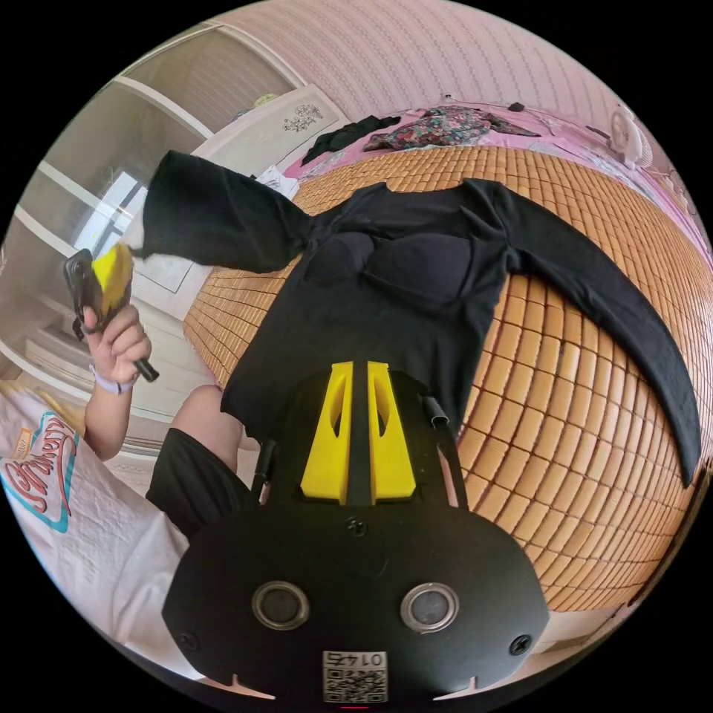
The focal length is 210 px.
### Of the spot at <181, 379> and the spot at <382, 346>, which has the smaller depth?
The spot at <382, 346>.

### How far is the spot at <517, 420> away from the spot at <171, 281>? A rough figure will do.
1.41m.

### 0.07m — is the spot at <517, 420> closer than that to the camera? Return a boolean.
False

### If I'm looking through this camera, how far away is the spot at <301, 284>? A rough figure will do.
0.40m.

